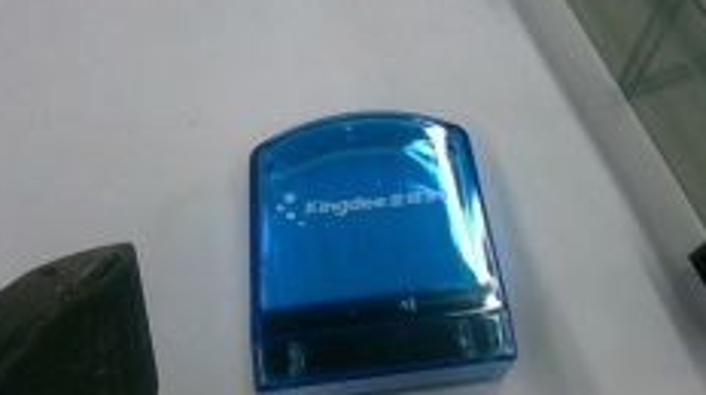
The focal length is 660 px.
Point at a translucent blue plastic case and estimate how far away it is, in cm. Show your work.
Position in the image: (381, 299)
Edge pixels: (254, 268), (487, 237)
Size in the image = √((487 − 254)² + (268 − 237)²) = 235 px
Real size ≈ 4.6 cm
Depth = focal length × real size / size in the image = 660 × 4.6 / 235 = 12.9 cm
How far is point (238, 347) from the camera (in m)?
0.144
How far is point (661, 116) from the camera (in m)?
0.155
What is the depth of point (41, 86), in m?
0.164
